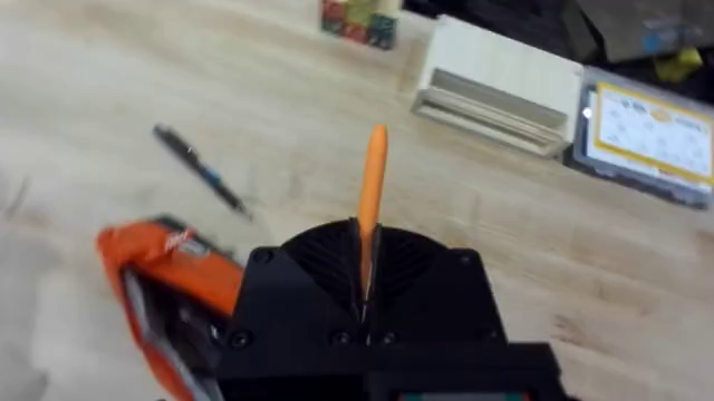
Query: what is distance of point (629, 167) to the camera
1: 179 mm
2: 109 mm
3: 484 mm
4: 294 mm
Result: 3: 484 mm
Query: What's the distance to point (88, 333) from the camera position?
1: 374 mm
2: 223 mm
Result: 1: 374 mm
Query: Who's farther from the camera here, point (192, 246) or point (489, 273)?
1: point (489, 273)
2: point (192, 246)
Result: 1: point (489, 273)
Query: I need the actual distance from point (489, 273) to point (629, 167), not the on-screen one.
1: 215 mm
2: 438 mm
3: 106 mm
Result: 1: 215 mm
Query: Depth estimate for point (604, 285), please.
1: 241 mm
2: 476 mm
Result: 2: 476 mm
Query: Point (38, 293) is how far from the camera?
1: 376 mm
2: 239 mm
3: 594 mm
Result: 1: 376 mm
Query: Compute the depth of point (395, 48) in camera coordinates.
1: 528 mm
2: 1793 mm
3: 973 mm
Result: 1: 528 mm
